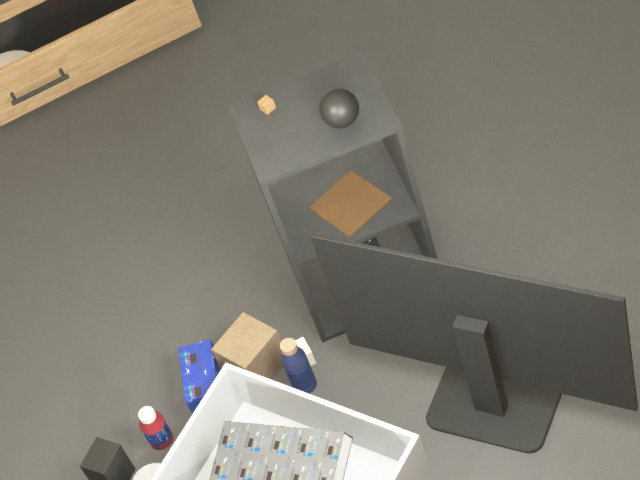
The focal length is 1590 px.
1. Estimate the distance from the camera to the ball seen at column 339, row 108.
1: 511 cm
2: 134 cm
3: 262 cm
3: 262 cm
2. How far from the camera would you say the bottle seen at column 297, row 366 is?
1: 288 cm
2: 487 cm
1: 288 cm
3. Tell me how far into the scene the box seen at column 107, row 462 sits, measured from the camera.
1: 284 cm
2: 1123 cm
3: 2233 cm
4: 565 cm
1: 284 cm
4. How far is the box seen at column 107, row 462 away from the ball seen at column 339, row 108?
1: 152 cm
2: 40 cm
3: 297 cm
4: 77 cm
4: 77 cm
